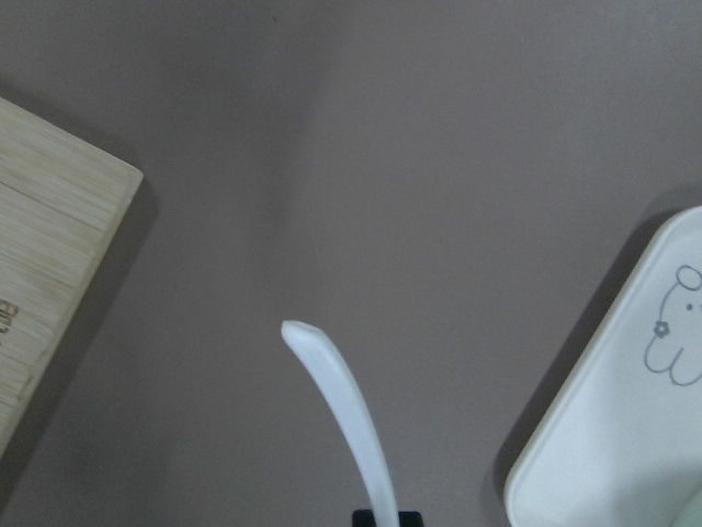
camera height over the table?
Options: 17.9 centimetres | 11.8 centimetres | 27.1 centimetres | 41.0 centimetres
27.1 centimetres

